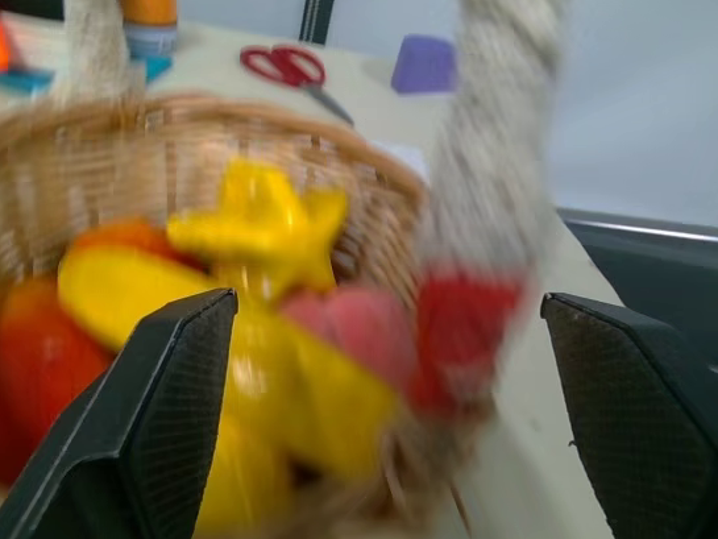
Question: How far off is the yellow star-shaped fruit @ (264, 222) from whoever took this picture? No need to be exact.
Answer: ~21 centimeters

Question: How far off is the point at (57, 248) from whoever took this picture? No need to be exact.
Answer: ~22 centimeters

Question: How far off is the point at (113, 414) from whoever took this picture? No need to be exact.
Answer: ~6 centimeters

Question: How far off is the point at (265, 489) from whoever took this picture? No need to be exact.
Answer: ~14 centimeters

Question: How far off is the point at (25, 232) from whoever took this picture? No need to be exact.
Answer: ~21 centimeters

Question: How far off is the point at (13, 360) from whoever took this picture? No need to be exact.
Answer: ~16 centimeters

